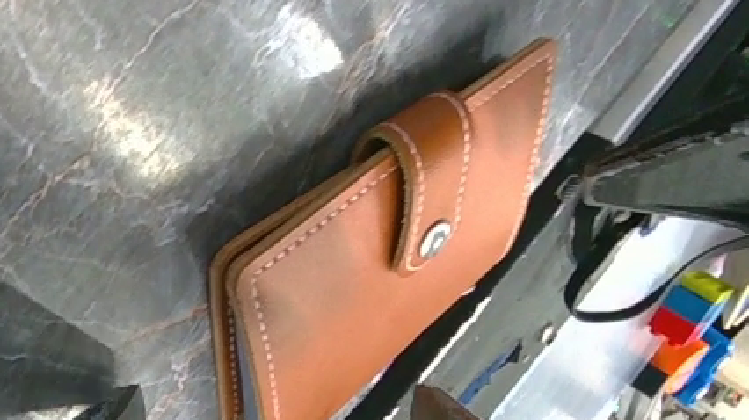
In this image, the depth of the tan-brown leather card holder at (349, 271) is roughly 16.3 cm.
To center on the tan-brown leather card holder at (349, 271), the arm must translate right.
